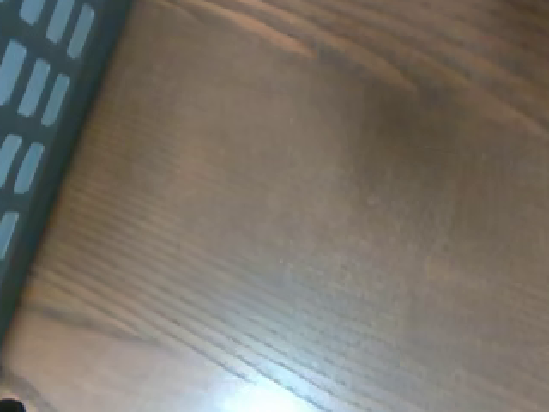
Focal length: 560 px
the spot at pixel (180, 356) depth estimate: 31.0 centimeters
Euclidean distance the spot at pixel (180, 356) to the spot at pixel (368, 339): 10.5 centimeters
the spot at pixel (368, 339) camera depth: 29.5 centimeters
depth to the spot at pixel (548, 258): 28.4 centimeters
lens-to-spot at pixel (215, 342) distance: 30.8 centimeters
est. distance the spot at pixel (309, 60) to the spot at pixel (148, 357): 19.0 centimeters
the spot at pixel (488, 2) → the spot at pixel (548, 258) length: 14.1 centimeters
